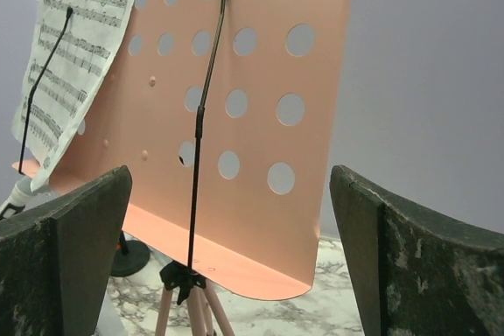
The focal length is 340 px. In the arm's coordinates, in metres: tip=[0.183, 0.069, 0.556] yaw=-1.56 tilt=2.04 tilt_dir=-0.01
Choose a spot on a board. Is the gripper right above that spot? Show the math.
Board: at (248, 90)
Going straight down, the gripper lands at: (239, 302)
Error right in the image ≈ 0.011 m
Error up in the image ≈ 0.091 m
Image right, in the arm's axes = (cos(yaw), sin(yaw)) = (cos(-1.56), sin(-1.56)) = (0.011, -1.000)
Image up, in the arm's axes = (-sin(yaw), cos(yaw)) = (1.000, 0.011)
Move = error right × image right + error up × image up = 0.011 × (0.011, -1.000) + 0.091 × (1.000, 0.011) = (0.091, -0.010) m
Goal = tip + move = (0.183, 0.069) + (0.091, -0.010) = (0.274, 0.059) m
Distance to move = √(0.091² + (-0.010)²) = 0.092 m
Lined up (within 0.02 m)? 0.092 ≥ 0.02, so no
